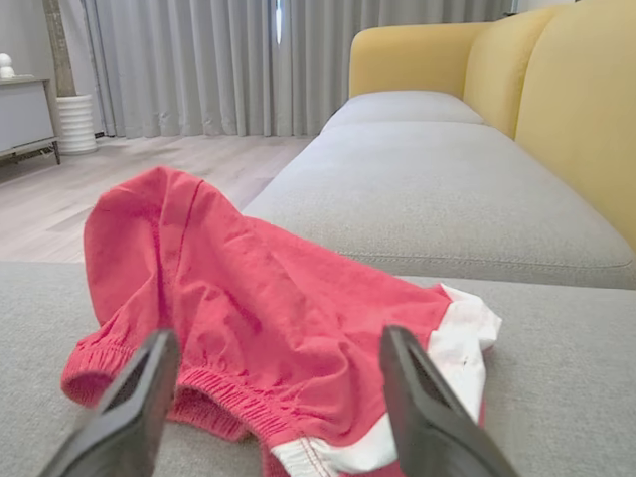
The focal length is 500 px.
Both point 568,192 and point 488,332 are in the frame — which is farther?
point 568,192

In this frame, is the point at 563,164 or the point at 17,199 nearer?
the point at 563,164

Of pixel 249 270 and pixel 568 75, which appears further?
pixel 568 75

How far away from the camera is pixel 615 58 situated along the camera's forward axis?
0.889 metres

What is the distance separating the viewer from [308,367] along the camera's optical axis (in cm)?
22.8

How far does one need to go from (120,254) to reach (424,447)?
0.834ft

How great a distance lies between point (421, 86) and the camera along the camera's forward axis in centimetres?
277.9

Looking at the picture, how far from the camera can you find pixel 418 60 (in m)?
2.749

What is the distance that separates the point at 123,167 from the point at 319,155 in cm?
212.1

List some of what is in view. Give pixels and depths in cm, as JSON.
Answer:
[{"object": "red shorts", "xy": [251, 305], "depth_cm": 25.7}]

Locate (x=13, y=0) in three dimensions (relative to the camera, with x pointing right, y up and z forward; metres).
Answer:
(-1.869, 1.466, 3.045)

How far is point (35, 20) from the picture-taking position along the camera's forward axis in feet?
10.616

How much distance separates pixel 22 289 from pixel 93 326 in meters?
0.129

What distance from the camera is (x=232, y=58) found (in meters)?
3.742

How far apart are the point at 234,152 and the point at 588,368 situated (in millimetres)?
3070

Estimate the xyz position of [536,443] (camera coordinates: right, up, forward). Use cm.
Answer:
(11.0, -10.3, 24.7)

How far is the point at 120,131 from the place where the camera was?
4.006 meters

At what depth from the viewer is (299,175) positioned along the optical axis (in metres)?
0.937
